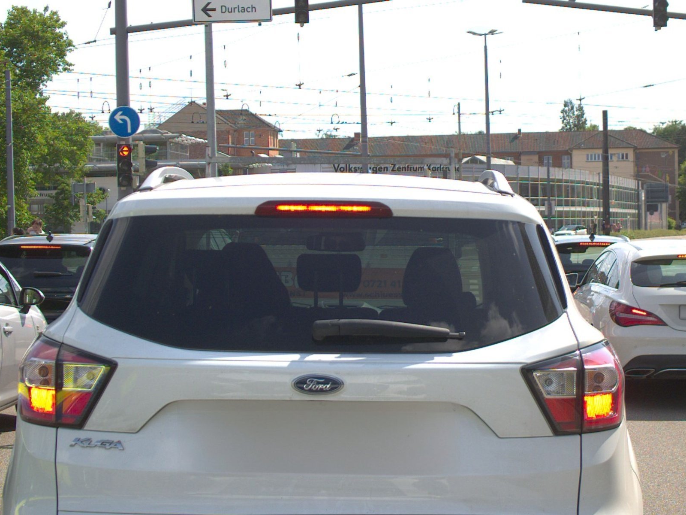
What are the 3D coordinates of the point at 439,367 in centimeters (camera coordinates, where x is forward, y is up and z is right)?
(357, -27, 24)

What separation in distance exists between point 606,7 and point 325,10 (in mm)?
5411

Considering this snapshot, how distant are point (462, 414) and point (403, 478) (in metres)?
0.21

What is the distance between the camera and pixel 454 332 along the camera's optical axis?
355 cm

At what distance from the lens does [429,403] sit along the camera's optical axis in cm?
353

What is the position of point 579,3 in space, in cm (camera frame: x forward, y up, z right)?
(2812, 484, 454)

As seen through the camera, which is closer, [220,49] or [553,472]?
[553,472]

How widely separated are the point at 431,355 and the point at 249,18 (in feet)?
81.2

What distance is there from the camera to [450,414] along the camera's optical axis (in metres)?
3.59

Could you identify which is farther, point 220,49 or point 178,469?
point 220,49

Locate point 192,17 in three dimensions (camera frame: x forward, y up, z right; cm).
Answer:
(2767, 448, -283)

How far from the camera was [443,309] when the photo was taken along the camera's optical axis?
3.56 meters

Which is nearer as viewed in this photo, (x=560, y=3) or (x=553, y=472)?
(x=553, y=472)

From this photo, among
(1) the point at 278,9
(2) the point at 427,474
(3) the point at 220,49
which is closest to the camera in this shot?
(2) the point at 427,474

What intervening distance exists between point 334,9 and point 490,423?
975 inches

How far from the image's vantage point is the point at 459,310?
3668 mm

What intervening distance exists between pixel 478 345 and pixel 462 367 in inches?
2.6

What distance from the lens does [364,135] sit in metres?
72.4

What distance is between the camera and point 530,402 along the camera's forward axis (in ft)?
11.9

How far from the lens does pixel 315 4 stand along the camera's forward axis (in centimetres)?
2759

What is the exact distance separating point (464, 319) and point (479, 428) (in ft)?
0.92

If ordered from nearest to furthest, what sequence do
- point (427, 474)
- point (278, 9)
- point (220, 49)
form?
1. point (427, 474)
2. point (278, 9)
3. point (220, 49)

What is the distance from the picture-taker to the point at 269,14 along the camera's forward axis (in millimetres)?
27774
